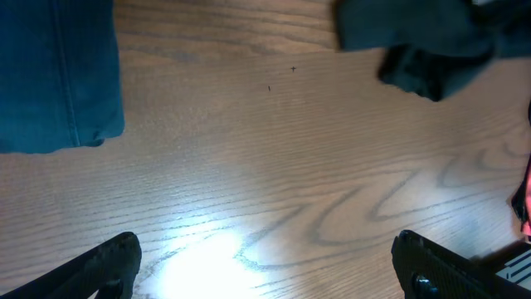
gap fingertips the fabric at pixel (x=61, y=112)	161 millimetres.
